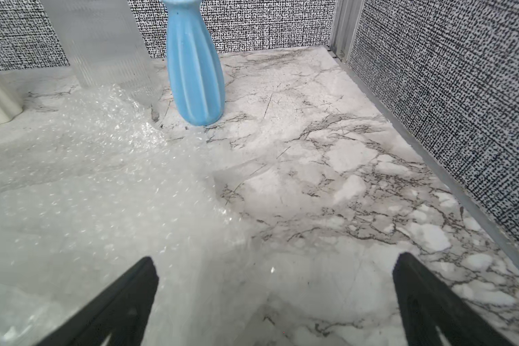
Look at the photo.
> How far ahead of your fingertips is the bubble wrap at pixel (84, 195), counting only the way the gripper faces?
approximately 10.5 cm
> Is the bubble wrap leftward or rightward of the gripper?
left
> tool tip to the blue vase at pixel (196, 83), in tool frame
7.5 cm left, 3.5 cm up and 17.1 cm forward
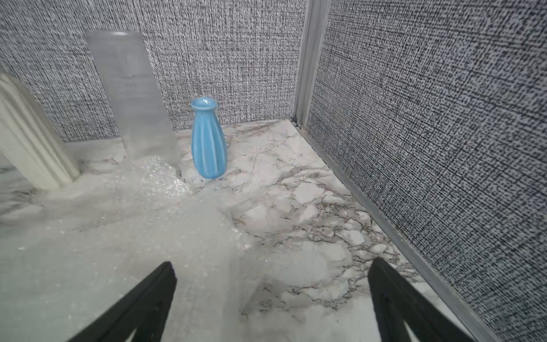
> How far ahead of your fingertips is the blue vase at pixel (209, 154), counting only the way the gripper faces?
approximately 22.6 cm
> Is the blue vase leftward or rightward of the gripper?
left
